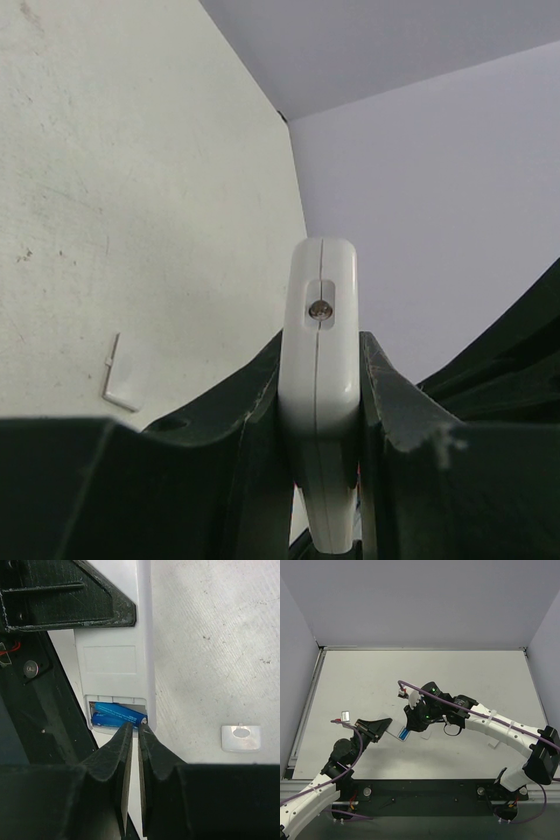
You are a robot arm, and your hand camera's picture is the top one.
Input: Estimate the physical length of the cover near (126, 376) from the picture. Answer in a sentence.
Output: The physical length of the cover near (126, 376) comes to roughly 49 millimetres.
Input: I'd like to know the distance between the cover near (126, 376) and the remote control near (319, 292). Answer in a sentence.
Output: The cover near (126, 376) and the remote control near (319, 292) sit about 264 millimetres from each other.
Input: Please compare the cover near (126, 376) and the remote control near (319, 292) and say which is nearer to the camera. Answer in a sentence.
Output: In the depth comparison of the cover near (126, 376) and the remote control near (319, 292), the closer one is the remote control.
